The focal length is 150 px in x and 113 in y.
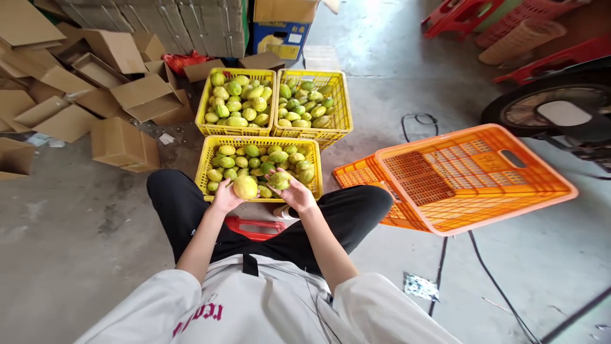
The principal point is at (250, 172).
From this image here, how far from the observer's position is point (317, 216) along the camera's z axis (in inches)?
14.00

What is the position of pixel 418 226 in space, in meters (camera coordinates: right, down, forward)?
(0.595, 0.252, 0.525)

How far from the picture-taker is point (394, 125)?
99.3cm

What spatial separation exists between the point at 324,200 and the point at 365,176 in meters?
0.341

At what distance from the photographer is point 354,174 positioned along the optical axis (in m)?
0.707

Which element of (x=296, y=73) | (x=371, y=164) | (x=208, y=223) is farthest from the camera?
(x=296, y=73)

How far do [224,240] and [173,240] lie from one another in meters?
0.129

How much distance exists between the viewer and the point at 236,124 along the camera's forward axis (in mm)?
657

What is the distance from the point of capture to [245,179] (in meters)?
0.373

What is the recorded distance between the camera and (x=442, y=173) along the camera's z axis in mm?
874

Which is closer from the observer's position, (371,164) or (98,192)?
(371,164)

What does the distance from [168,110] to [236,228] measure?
0.905 metres

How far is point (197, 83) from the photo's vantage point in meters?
0.990

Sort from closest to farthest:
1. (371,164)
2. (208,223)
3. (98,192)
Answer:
(208,223)
(371,164)
(98,192)

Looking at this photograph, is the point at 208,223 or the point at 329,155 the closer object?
the point at 208,223

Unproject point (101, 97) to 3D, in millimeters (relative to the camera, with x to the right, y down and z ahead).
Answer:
(-883, -589, 884)

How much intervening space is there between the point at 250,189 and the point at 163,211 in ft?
0.779

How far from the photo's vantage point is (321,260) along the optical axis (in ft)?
1.039

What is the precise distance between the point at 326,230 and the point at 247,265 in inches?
7.78

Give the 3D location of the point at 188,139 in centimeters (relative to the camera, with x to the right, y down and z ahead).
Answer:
(-38.6, -27.8, 93.9)

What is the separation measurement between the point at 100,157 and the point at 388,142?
1.539 meters

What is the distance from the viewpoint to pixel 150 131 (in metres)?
0.963

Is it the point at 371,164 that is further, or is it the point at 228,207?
the point at 371,164
